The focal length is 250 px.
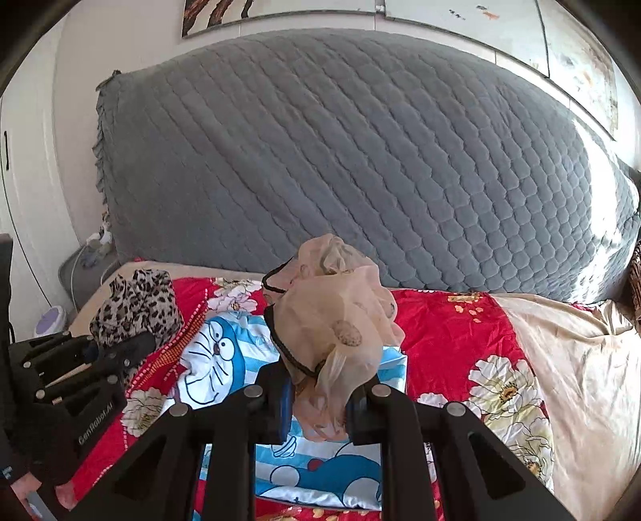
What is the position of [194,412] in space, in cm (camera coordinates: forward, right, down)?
(6.5, -4.1, 4.4)

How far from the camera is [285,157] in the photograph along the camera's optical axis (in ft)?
1.473

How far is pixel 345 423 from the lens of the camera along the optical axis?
0.244 ft

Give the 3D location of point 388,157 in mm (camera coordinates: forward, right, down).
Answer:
(428, 137, -241)

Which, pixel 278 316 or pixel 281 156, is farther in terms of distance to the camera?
pixel 281 156

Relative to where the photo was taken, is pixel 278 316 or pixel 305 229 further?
pixel 305 229

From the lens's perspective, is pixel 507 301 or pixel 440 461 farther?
pixel 507 301

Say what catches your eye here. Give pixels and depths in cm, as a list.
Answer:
- shirt (216, 361): 34.3 cm
- sheer beige scarf (337, 317): 8.2 cm

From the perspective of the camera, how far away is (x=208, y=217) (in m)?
0.524

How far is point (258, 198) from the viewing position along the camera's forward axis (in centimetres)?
49.4

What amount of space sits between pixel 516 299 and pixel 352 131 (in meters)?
0.573

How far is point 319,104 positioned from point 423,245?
0.370m

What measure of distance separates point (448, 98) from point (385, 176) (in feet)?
0.762

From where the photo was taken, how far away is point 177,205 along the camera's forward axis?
0.512 metres

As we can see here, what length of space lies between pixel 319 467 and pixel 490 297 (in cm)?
47.4

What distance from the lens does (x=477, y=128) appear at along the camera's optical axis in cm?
36.2

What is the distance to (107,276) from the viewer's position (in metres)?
0.555

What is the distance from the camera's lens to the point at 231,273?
56.3cm
